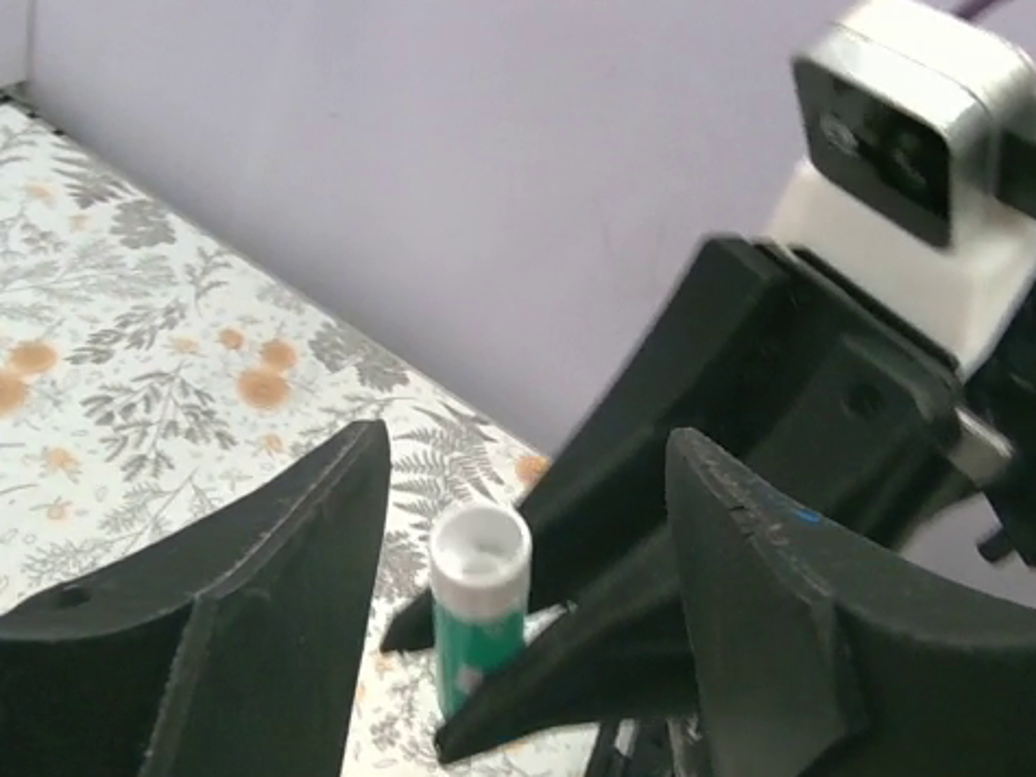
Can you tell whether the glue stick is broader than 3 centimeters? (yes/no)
no

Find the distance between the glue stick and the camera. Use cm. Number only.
16.2

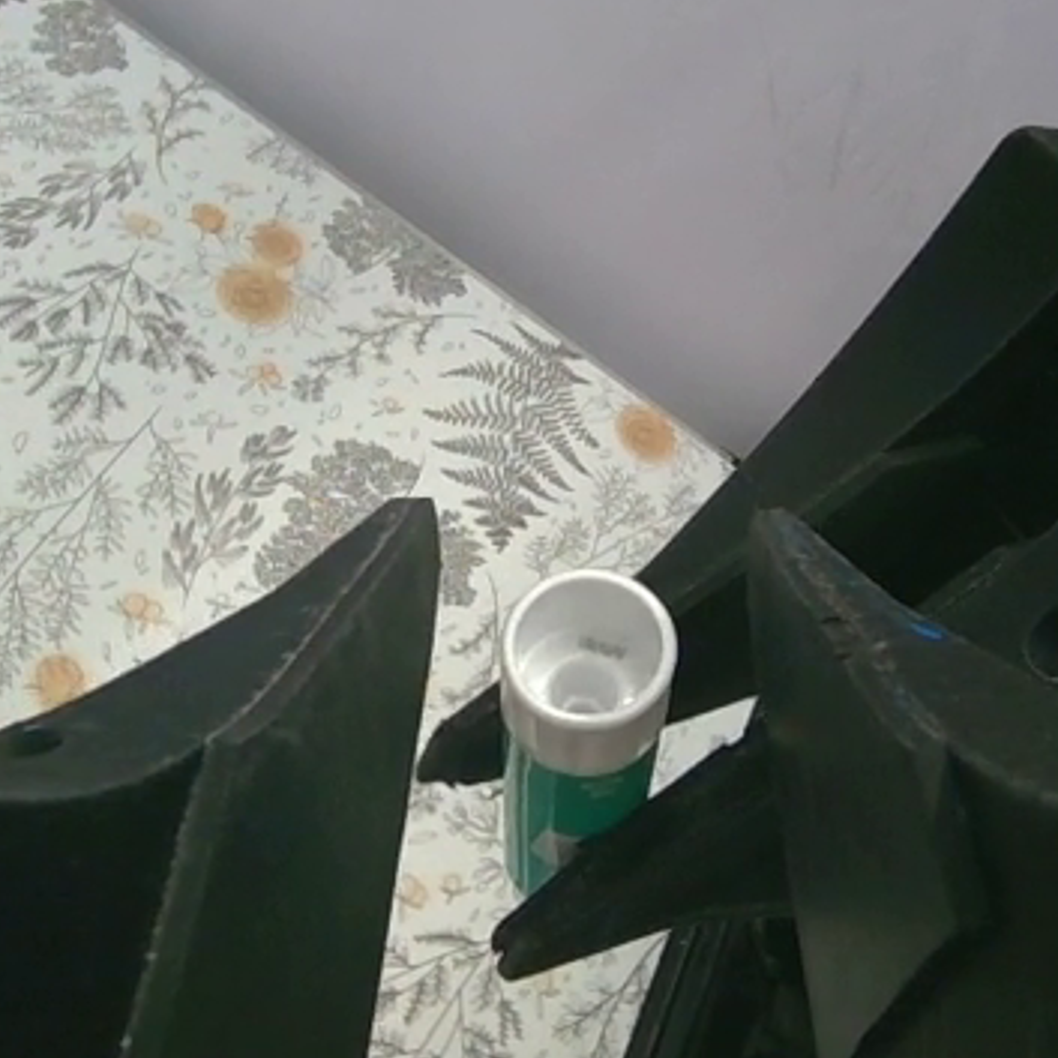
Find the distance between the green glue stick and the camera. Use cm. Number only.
12.9

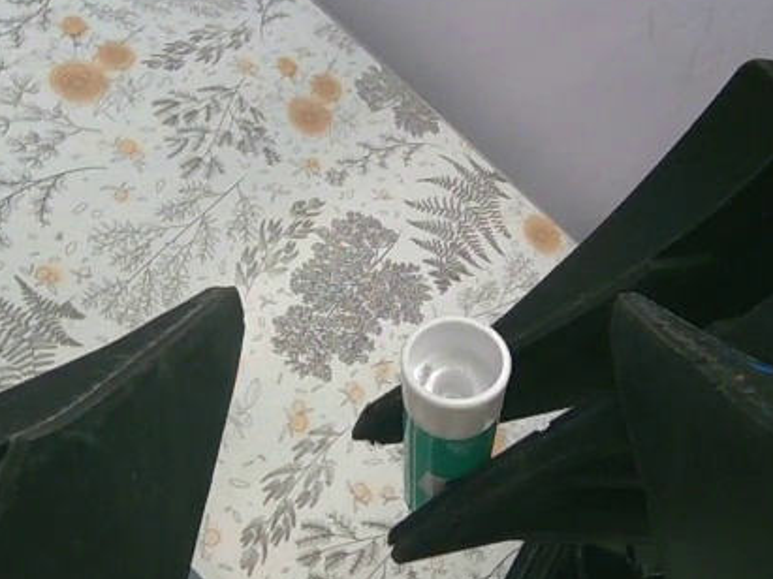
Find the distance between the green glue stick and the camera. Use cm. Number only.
13.6

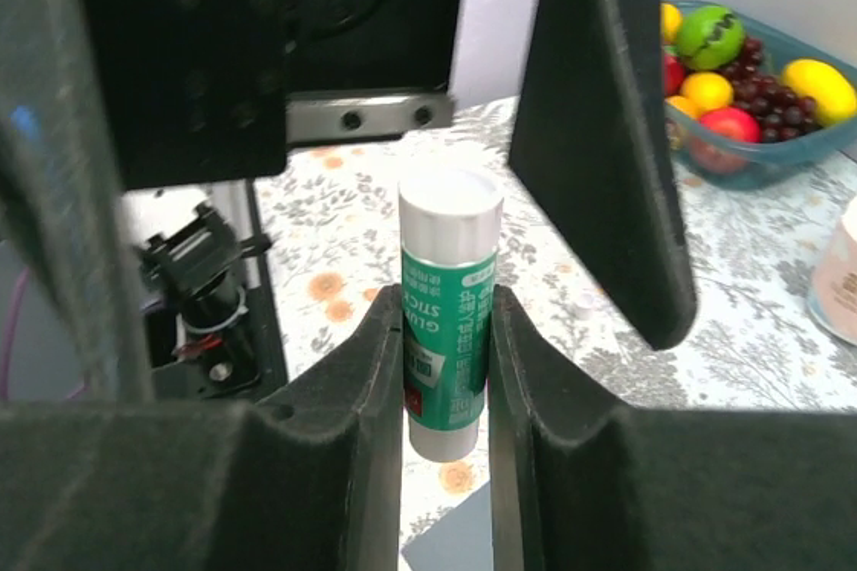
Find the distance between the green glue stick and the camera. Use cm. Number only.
10.7

